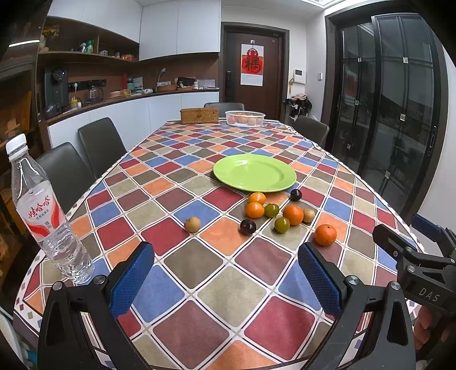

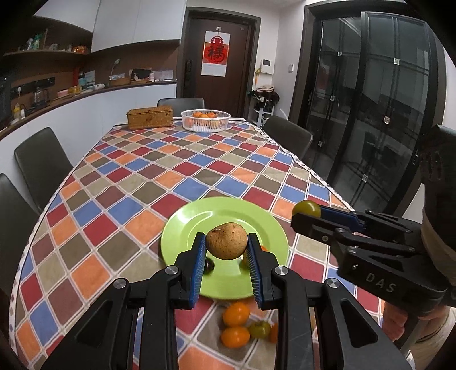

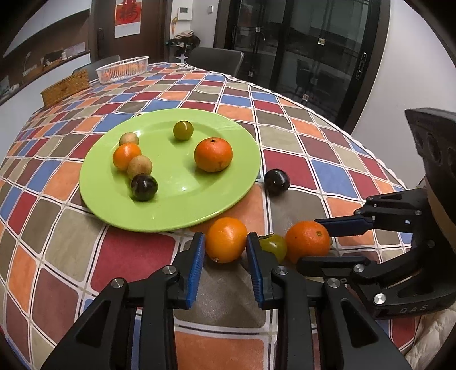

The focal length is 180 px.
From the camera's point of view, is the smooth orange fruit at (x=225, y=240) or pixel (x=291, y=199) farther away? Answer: Pixel (x=291, y=199).
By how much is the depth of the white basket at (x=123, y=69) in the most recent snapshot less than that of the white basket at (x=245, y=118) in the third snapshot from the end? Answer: 50.2 centimetres.
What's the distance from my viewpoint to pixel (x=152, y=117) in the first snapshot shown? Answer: 194.6 centimetres.
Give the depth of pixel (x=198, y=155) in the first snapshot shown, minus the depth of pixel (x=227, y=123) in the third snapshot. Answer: 34.7 centimetres.
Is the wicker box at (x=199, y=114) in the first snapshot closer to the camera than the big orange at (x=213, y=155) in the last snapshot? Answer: Nope.
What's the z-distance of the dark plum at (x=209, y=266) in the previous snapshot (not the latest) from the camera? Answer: 23.9 centimetres.
